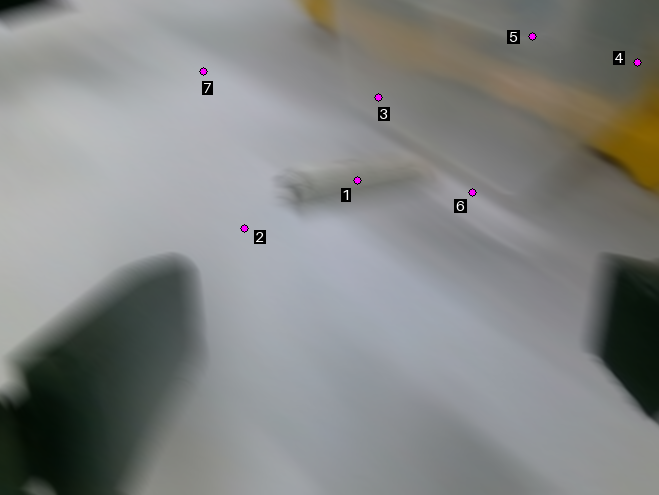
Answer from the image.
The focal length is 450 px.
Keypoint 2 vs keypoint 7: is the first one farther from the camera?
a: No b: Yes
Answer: a
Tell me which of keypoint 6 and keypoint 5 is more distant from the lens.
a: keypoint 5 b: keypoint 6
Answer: b
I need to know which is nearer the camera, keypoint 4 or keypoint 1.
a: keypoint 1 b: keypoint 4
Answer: b
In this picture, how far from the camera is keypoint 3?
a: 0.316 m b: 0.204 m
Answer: b
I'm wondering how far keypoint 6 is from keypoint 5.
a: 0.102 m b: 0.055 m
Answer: a
